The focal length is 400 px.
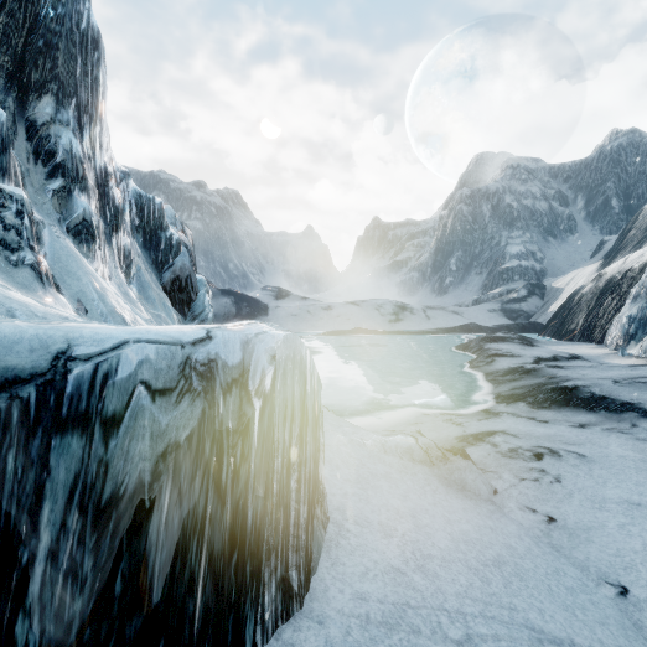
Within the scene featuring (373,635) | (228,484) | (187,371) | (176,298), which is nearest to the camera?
(187,371)

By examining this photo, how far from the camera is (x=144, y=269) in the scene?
27.1ft

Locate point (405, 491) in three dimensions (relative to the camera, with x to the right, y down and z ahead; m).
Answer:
(1.02, 2.03, 4.96)

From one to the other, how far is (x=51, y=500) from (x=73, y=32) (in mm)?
8136

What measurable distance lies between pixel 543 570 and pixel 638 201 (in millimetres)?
73926

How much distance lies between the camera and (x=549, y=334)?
30033mm

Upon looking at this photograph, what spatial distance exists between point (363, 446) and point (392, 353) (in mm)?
18262

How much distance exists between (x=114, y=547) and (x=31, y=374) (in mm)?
588

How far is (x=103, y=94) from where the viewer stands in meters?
7.31

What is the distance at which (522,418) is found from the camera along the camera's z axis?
9.68m

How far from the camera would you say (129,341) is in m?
1.44

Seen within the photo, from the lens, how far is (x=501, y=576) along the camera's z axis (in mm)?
3537

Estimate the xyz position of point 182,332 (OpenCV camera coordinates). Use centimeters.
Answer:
(-58, 3, 169)

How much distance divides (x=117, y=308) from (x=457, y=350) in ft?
69.7

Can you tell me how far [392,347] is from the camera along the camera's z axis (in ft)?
85.4

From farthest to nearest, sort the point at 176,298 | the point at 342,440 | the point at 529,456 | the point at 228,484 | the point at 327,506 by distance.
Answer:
1. the point at 176,298
2. the point at 529,456
3. the point at 342,440
4. the point at 327,506
5. the point at 228,484

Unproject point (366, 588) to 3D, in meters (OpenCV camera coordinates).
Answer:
(0.29, 1.71, 2.71)

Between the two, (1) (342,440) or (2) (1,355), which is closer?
(2) (1,355)

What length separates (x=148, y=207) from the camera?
8939 millimetres

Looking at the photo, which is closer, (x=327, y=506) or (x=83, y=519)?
(x=83, y=519)

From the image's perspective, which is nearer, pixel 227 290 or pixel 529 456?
pixel 529 456

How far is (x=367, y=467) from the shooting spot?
5461 millimetres

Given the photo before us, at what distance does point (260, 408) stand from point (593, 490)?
6.27m
